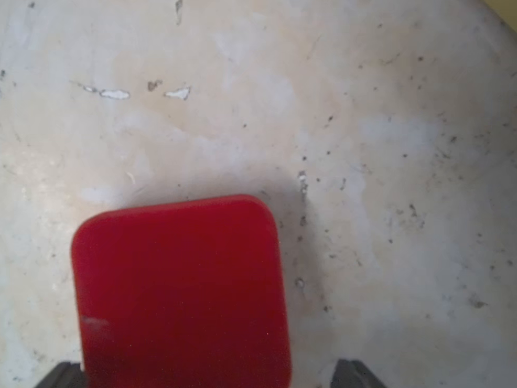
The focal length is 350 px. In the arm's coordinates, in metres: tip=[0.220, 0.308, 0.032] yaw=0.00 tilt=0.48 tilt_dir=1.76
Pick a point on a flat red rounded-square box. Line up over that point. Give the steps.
Flat red rounded-square box: pixel (181, 305)
Going straight down, the gripper lands at: (212, 365)
Offset right in the image ~ -0.007 m
Offset up in the image ~ 0.017 m
Image right, in the arm's axes = (cos(yaw), sin(yaw)) = (cos(0.00), sin(0.00)) = (1.000, 0.000)
Image up, in the arm's axes = (-sin(yaw), cos(yaw)) = (0.000, 1.000)
Move = offset right * image right + offset up * image up = -0.007 * (1.000, 0.000) + 0.017 * (0.000, 1.000) = (-0.007, 0.017) m
Goal = tip + move = (0.220, 0.308) + (-0.007, 0.017) = (0.213, 0.325) m
Length of the move = sqrt((-0.007)**2 + 0.017**2) = 0.018 m
Already lined up (within 0.02 m)? 0.018 < 0.02, so yes
